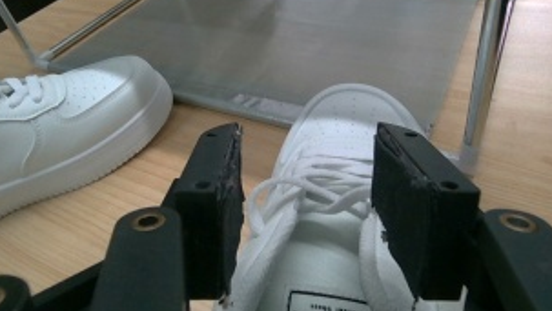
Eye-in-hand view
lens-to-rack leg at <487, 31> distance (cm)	19.0
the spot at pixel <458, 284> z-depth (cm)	7.7
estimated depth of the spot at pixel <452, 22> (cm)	38.2
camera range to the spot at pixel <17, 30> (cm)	43.9
